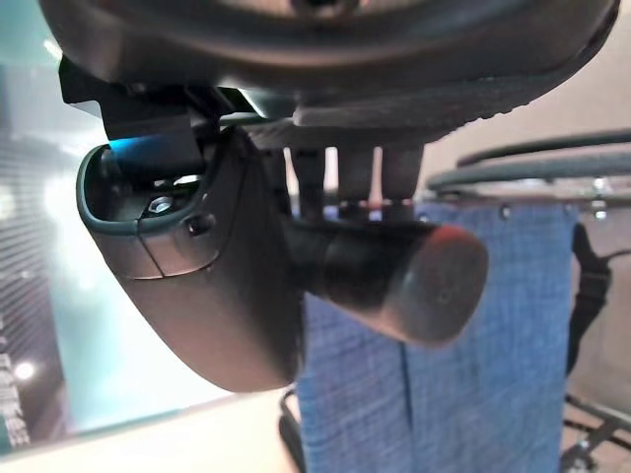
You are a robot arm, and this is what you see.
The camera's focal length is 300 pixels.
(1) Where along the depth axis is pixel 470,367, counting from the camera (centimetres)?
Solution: 32.9 centimetres
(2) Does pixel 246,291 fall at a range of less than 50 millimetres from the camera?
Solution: no
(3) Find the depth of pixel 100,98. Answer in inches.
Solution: 2.1 inches
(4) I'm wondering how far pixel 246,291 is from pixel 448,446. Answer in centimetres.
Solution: 34.8 centimetres
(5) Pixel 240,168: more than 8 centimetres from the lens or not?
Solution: no
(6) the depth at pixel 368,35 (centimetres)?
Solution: 4.2 centimetres
